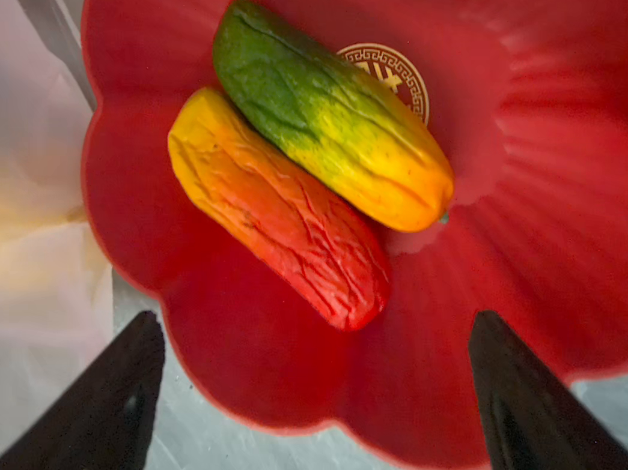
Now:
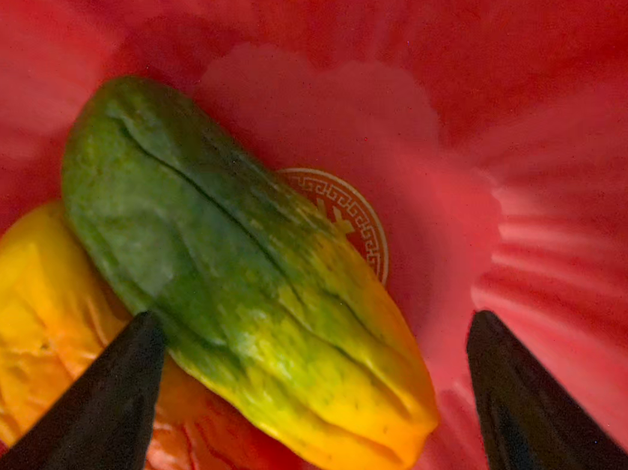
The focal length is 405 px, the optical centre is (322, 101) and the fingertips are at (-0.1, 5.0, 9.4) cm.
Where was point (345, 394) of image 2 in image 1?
[379, 147]
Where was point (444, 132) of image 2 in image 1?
[453, 0]
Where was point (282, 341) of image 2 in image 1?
[336, 115]
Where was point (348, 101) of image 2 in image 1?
out of view
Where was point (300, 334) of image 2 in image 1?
[346, 111]
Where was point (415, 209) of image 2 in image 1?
[444, 61]
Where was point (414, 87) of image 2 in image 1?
out of view
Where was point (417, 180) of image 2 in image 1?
[443, 40]
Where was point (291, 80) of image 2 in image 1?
out of view
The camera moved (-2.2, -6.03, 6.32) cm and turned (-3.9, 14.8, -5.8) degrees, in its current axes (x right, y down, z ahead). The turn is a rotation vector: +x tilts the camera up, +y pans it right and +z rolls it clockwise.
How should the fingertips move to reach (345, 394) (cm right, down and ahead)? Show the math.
In image 1: (379, 147)
Lens distortion: small
Corrected for the turn = (379, 147) rotated by (3.9, -14.8, 5.8) degrees = (270, 119)
Shift in y = 119 - 394 = -275 px
Pixels from centre = 119 - 101 = 18 px
Depth = (focal length · move down - pixels from centre · move ahead) / shift = (405 · (-6.03) - 18 · 6.32) / (-275) = (-2442.15 - 113.76) / (-275) = -2555.91 / (-275) = 9.3 cm
Right of the camera ≈ 0.5 cm
Down from the camera ≈ 6.3 cm
From the fingertips = (right, down, depth) - fingertips = (0.5, 6.3, 9.3) - (-0.1, 5.0, 9.4) = (0.6, 1.3, -0.1) cm
Between the fingers? maybe
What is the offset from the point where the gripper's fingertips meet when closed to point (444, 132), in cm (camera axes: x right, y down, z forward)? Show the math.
In image 1: (453, 0)
Lens distortion: small, but non-square pixels can throw off triangulation
Depth ≈ 12.5 cm
Right of the camera = (x - centre x) · depth / focal length = (444 - 322) · 12.5 / 405 = 3.8 cm
Down from the camera = (y - centre y) · depth / focal length = (132 - 101) · 12.5 / 405 = 1.0 cm
From the fingertips = (right, down, depth) - fingertips = (3.8, 1.0, 12.5) - (-0.1, 5.0, 9.4) = (3.9, -4.0, 3.1) cm
Between the fingers? no
